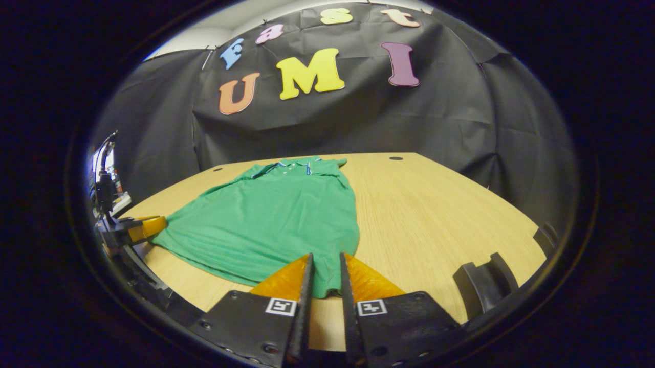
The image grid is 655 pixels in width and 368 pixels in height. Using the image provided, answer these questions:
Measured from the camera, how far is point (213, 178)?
21.66 inches

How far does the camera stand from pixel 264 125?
77.2cm

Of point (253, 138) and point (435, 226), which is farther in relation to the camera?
point (253, 138)

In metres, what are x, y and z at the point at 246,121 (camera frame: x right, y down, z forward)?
(-0.468, -0.428, 0.769)

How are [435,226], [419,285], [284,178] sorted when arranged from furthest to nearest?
[284,178], [435,226], [419,285]

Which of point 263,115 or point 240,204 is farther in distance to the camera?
point 263,115

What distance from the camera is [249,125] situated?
0.776 m

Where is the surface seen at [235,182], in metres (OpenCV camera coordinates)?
(-0.291, -0.020, 0.450)

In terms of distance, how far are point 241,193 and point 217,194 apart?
9.7 cm

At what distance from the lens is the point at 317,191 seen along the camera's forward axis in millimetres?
343

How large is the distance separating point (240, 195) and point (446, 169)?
0.599 m

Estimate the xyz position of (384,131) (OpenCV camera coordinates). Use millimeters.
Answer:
(256, -304, 691)

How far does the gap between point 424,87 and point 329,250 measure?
32.41 inches

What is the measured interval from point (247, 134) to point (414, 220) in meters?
0.926

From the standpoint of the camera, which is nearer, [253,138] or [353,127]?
[353,127]

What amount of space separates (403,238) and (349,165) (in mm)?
391

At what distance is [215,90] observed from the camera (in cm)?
71.1

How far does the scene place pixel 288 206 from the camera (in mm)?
292

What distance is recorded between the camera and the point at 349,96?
638 mm

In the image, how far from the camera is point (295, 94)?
0.687 metres

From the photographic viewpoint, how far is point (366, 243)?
0.183 m

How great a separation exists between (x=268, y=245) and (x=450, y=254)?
226mm

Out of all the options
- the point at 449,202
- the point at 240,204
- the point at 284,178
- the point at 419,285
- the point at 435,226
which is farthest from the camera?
the point at 284,178
